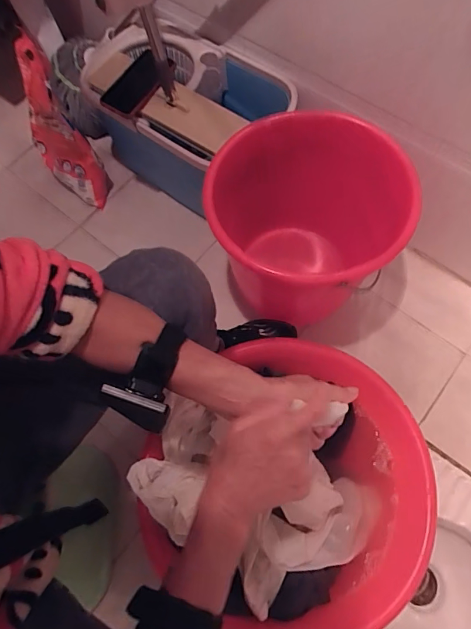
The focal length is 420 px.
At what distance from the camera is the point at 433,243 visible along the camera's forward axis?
0.961 meters

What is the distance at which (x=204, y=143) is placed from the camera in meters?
0.816

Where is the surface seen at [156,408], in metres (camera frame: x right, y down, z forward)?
(-0.077, 0.091, 0.408)

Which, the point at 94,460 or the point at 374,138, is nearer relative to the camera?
the point at 374,138

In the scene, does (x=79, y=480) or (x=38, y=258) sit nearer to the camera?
(x=38, y=258)

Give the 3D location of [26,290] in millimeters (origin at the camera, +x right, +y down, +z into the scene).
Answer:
(-170, -20, 340)

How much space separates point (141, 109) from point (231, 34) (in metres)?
0.285

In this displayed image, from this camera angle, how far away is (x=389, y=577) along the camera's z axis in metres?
0.660

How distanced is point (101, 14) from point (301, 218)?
811 mm

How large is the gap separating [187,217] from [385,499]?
780mm

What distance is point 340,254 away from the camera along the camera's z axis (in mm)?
1009

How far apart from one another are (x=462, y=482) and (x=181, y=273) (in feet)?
2.422

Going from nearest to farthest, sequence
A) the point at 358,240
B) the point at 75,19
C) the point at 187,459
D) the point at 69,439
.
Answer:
the point at 69,439 → the point at 187,459 → the point at 358,240 → the point at 75,19

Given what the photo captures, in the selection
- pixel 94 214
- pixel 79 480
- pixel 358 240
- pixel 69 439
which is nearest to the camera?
pixel 69 439

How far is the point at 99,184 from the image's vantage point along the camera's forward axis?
1.064m

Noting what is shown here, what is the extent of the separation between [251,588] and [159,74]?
0.927 meters

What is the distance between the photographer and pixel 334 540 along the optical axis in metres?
0.712

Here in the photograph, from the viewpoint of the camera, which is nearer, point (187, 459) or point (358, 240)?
point (187, 459)

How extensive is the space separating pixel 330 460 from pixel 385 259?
40.7 centimetres

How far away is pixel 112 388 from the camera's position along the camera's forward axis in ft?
1.345

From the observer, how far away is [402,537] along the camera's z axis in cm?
69.1

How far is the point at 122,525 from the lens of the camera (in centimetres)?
80.0

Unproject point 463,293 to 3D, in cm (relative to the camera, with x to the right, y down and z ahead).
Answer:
(53.0, -4.8, 97.3)
